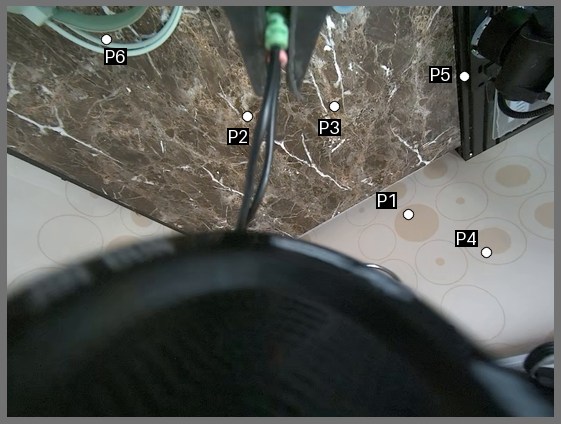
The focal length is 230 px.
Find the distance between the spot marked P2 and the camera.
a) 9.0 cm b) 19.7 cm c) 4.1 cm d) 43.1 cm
d)
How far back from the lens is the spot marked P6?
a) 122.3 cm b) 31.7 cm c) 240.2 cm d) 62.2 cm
b)
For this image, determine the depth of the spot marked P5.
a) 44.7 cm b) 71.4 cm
a)
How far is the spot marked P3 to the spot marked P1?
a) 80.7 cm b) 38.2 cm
b)
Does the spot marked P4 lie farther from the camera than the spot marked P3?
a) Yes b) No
a)
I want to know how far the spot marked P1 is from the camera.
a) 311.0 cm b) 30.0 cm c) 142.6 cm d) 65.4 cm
d)
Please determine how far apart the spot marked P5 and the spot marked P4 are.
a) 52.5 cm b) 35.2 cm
b)
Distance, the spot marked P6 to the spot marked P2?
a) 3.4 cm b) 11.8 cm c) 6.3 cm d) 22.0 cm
d)
